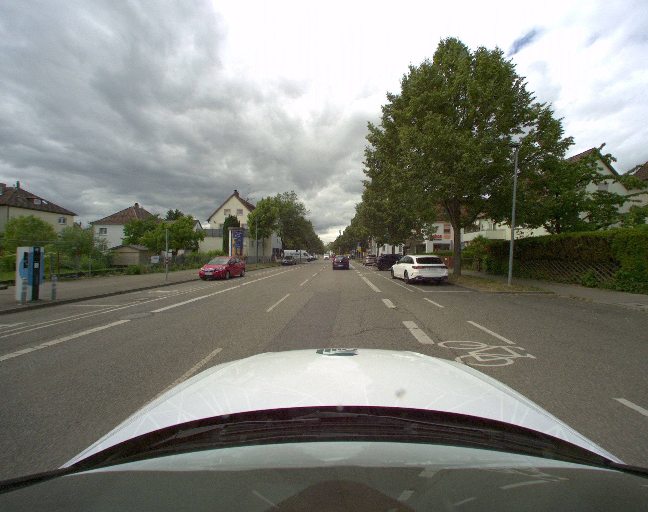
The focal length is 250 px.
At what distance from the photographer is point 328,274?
775 inches

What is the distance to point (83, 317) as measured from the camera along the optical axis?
6.70 meters

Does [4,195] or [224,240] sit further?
[4,195]

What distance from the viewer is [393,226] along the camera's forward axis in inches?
1235

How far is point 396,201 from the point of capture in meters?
18.1

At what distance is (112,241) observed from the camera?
4353cm

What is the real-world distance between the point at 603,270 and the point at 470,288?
4824 millimetres

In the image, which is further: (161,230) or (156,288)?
(161,230)

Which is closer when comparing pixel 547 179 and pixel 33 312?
pixel 33 312

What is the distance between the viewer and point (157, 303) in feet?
28.0

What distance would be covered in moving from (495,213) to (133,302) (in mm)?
16147

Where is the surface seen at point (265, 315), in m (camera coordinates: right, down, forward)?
(-1.47, 1.48, 6.49)

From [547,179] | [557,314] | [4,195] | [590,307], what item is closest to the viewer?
[557,314]

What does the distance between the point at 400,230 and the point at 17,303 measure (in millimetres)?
27148

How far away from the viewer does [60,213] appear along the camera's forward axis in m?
48.5

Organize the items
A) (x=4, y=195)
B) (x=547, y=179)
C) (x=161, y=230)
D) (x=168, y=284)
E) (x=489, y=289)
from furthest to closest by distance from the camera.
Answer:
(x=4, y=195) > (x=161, y=230) > (x=168, y=284) > (x=547, y=179) > (x=489, y=289)

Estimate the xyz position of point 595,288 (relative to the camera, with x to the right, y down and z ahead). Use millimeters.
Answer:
(10235, 1211, 9100)

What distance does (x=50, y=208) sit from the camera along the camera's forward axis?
47.6 m

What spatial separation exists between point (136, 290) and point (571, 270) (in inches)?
758

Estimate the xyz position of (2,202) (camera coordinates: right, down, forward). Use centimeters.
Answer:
(-5061, -828, 4163)

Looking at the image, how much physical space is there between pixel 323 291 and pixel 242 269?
1038 cm

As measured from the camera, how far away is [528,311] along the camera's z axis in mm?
6306

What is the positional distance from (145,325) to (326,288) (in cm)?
686
